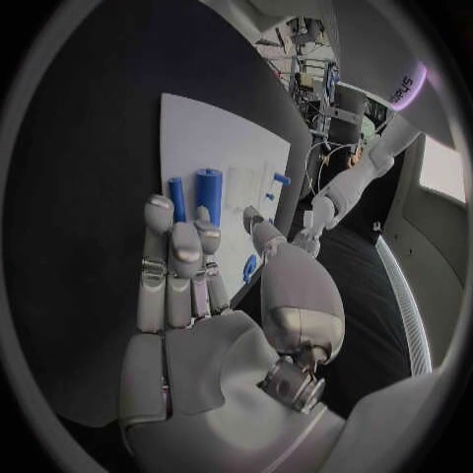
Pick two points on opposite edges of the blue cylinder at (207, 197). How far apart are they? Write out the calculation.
Actual size ≈ 3.1 cm
Edges: (196, 197), (221, 197)
Size in pixels = 221 - 196 = 25 px
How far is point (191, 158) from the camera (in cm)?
14.1
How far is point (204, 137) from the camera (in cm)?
14.3
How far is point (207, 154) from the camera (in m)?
0.156
